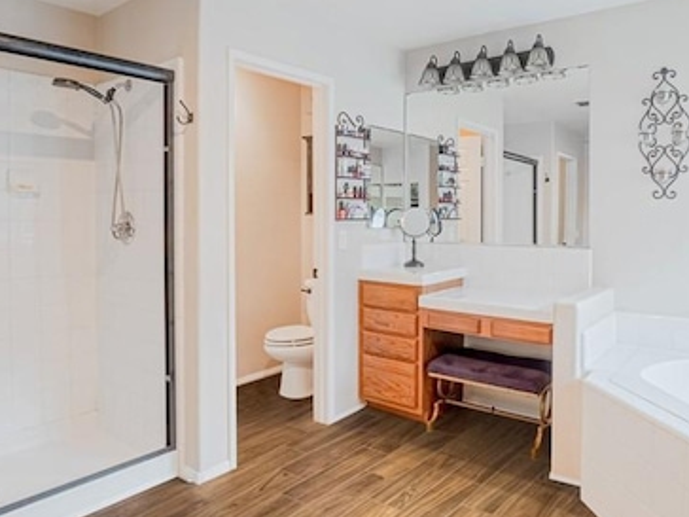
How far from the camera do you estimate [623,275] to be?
3096mm

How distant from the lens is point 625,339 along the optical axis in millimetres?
3083

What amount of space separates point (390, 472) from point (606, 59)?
255cm

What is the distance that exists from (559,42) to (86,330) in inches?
130

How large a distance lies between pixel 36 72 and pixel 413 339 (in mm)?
2646

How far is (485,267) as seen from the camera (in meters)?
3.64

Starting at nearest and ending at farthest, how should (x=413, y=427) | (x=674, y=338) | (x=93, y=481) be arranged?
(x=93, y=481), (x=674, y=338), (x=413, y=427)

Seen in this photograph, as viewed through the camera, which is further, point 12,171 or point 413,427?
point 413,427

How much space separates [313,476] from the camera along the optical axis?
2808 millimetres

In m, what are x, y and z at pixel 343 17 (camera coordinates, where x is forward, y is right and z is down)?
(3.20, -0.01, -1.45)

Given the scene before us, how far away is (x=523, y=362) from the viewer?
337cm

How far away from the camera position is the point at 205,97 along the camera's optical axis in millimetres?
2575

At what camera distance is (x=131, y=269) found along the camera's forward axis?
297 centimetres

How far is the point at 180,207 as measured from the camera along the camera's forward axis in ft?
8.78

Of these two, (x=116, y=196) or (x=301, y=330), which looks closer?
(x=116, y=196)

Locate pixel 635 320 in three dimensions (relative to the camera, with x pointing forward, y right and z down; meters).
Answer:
(3.05, 1.59, 0.33)

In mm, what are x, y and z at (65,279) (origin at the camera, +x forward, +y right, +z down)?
(3191, -1634, 116)

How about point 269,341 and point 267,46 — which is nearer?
point 267,46

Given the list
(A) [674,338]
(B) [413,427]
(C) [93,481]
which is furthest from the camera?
(B) [413,427]

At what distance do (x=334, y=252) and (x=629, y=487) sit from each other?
6.24ft

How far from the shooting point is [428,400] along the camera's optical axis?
3407mm

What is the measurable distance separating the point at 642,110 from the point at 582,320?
1.25m

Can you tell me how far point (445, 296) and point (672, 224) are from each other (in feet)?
4.13
